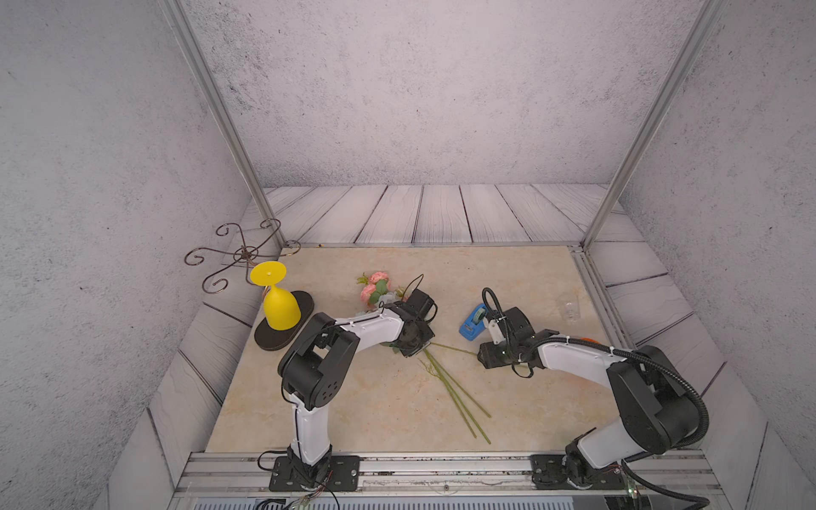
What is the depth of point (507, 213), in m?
1.172
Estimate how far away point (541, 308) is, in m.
1.049
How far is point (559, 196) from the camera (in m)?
1.122
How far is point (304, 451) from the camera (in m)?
0.608
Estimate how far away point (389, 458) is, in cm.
78.0
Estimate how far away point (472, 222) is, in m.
1.209
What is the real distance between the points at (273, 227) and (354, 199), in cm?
32.6
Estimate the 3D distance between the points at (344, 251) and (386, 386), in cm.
56.1
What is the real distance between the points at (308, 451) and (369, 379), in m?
0.304
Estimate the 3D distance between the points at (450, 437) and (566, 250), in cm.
81.6
